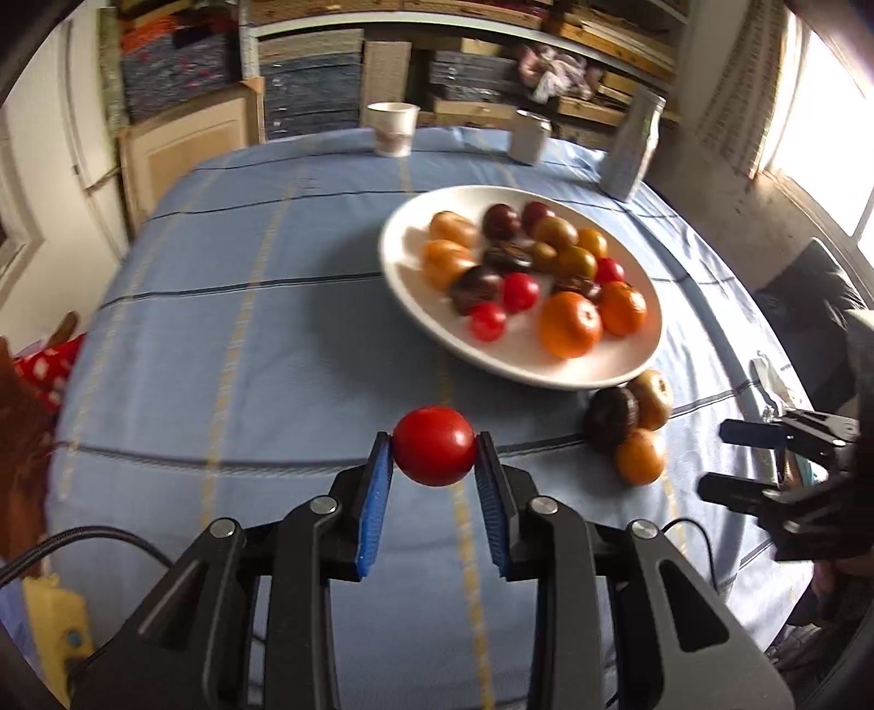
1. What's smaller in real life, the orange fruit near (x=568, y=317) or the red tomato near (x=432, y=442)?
The red tomato
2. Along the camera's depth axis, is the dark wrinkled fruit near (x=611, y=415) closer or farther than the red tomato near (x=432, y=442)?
Farther
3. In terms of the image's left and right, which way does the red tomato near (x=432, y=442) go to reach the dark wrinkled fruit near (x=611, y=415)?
Right
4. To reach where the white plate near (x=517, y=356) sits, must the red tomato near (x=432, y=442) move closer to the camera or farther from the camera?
Farther
